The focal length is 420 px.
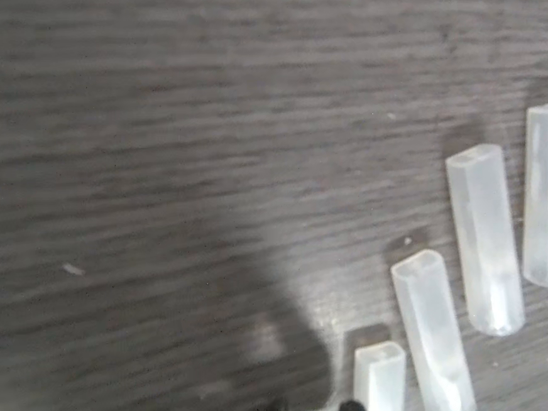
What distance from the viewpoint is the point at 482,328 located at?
0.093m

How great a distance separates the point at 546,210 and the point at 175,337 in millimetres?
85

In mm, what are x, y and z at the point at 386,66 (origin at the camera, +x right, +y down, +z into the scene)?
(21, -24, 76)

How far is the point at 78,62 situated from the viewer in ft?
0.204

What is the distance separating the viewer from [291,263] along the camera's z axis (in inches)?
3.26

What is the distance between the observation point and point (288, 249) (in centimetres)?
8.2

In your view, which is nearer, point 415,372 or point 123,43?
point 123,43

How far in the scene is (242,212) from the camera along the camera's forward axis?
0.251 ft

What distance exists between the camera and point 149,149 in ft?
0.225

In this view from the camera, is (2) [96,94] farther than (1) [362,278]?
No

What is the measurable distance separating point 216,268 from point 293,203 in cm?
1.8

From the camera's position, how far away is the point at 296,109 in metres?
0.073

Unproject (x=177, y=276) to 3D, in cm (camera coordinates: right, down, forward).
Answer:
(-1.7, 1.2, 7.7)

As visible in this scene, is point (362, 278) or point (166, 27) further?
point (362, 278)

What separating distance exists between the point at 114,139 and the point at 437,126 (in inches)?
2.36

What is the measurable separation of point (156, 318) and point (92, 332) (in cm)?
1.0

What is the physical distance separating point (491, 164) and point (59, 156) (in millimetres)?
79

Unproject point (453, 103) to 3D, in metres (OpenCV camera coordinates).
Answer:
(0.037, -0.020, 0.082)

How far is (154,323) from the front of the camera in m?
0.078

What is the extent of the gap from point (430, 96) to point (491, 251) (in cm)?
3.3

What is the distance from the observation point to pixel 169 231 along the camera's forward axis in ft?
0.242
